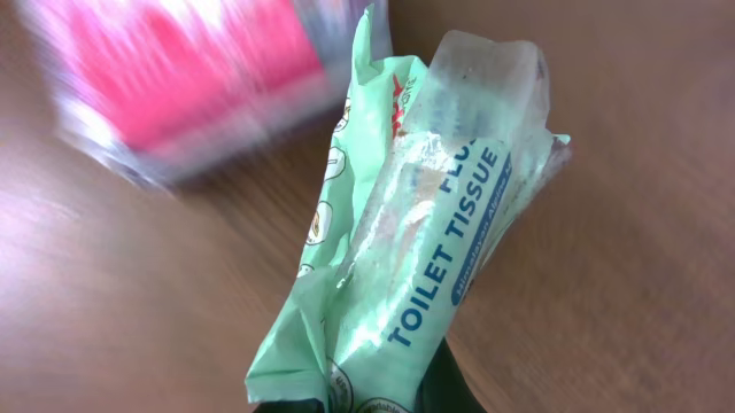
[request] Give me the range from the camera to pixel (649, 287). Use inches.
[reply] 6 inches.
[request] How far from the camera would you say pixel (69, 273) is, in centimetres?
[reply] 14 centimetres.
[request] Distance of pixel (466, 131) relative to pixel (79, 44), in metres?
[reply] 0.11 metres.
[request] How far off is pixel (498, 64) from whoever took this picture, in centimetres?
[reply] 8 centimetres.
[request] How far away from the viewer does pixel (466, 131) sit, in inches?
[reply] 3 inches.
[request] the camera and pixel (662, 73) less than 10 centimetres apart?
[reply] No.
